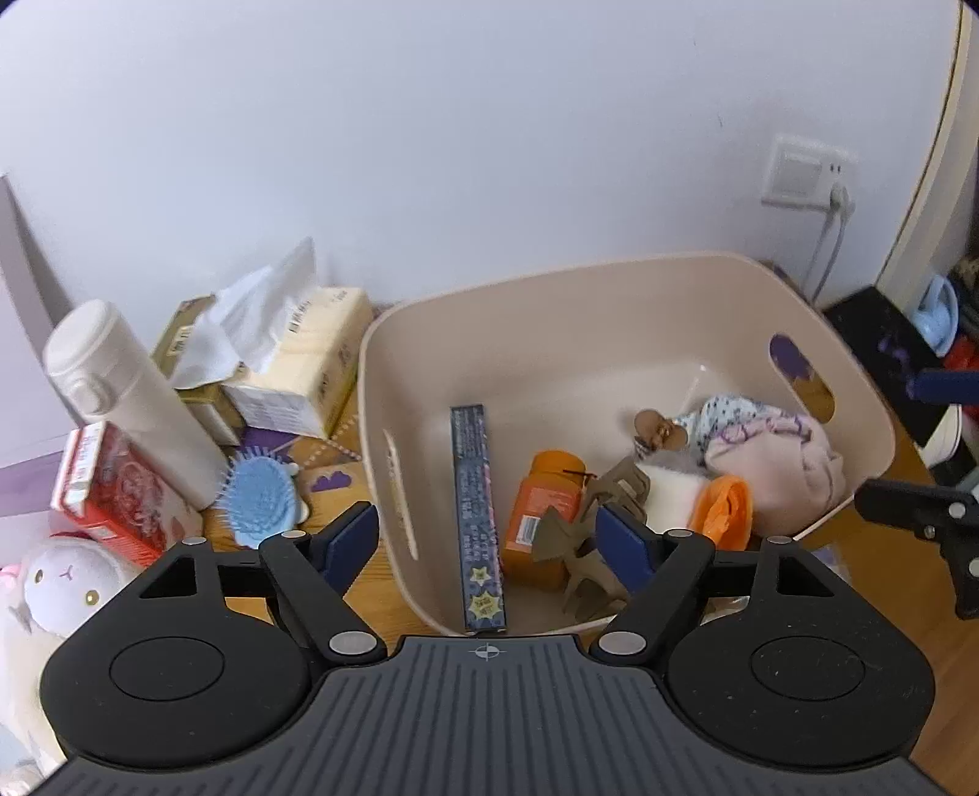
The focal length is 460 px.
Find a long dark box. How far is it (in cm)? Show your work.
Position in the image: (478, 521)
Edge pixels: (456, 521), (494, 518)
Size in the image = sqrt((494 - 456)**2 + (521 - 518)**2) = 38 px
Real size ~ 2.4 cm
Depth = focal length * real size / size in the image = 460 * 2.4 / 38 = 29.1 cm
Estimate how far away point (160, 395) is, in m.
0.250
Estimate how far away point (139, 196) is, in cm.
28.8
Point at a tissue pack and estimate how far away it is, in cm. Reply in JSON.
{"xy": [300, 362], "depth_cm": 31.9}
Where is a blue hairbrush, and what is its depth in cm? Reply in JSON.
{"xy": [260, 499], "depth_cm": 29.7}
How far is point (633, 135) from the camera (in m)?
0.362
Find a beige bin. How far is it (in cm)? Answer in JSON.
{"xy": [612, 294], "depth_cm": 31.2}
